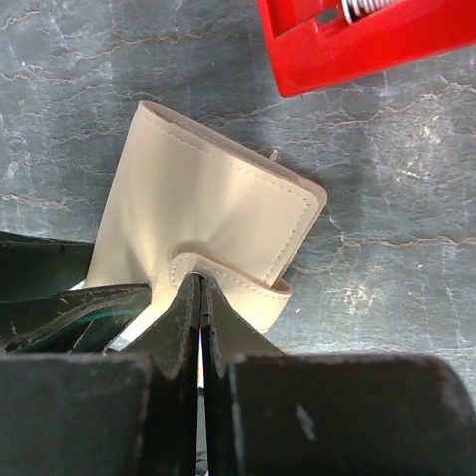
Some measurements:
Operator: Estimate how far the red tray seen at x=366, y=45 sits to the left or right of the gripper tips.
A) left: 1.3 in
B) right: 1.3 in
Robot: B
